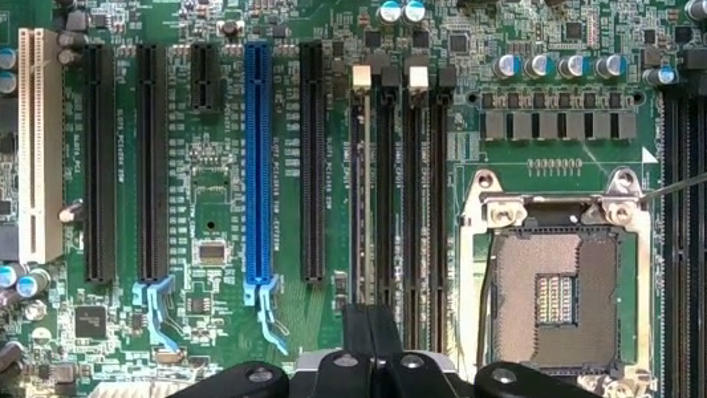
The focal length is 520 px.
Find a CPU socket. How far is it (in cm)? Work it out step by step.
Pixel: (556, 292)
Edges: (459, 286), (651, 286)
Size in pixels = 651 - 459 = 192 px
True size: about 7.8 cm
Depth = focal length * true size / size in pixels = 520 * 7.8 / 192 = 21.1 cm
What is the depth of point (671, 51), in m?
0.206
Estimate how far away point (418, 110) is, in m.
0.203
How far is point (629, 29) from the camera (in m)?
0.206
